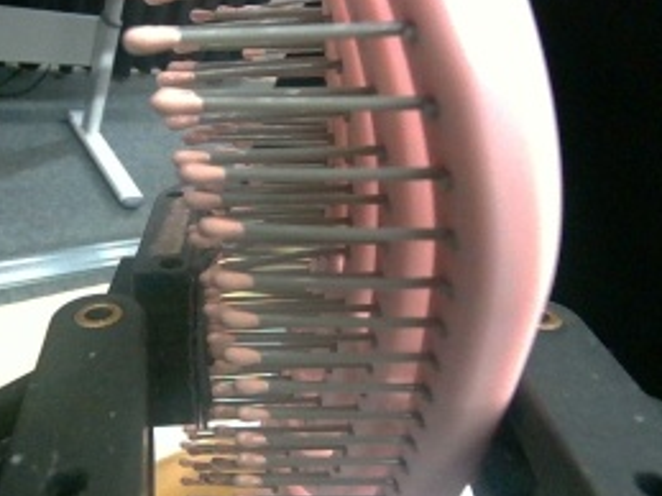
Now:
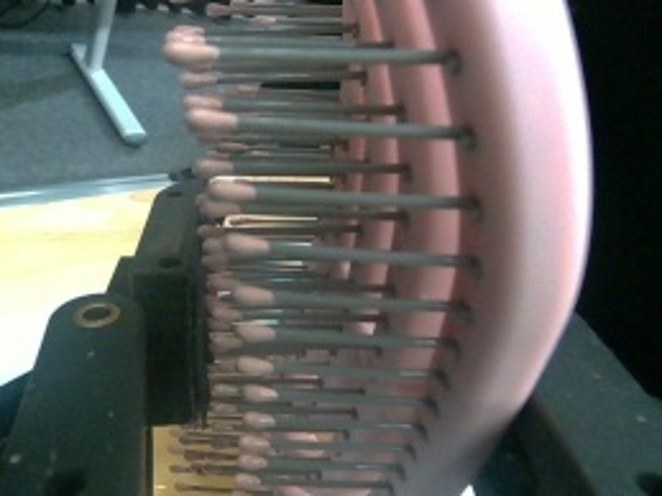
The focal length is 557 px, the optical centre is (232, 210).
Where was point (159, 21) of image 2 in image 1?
[152, 84]
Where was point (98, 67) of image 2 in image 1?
[95, 132]
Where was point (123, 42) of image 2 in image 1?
[119, 106]
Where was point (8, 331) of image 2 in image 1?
hidden
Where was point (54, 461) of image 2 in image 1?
on the gripper
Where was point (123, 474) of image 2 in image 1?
on the gripper
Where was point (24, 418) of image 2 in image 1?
on the gripper
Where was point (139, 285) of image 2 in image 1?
on the gripper
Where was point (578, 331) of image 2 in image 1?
on the gripper
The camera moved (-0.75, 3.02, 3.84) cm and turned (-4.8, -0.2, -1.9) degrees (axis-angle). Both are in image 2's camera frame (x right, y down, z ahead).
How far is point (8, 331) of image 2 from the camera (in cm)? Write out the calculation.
Match in image 1: hidden, so can't triangulate
Estimated depth ≈ 27.8 cm
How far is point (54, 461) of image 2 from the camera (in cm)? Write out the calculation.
Match in image 1: it moves with the camera, so can't triangulate
Estimated depth ≈ 5.1 cm
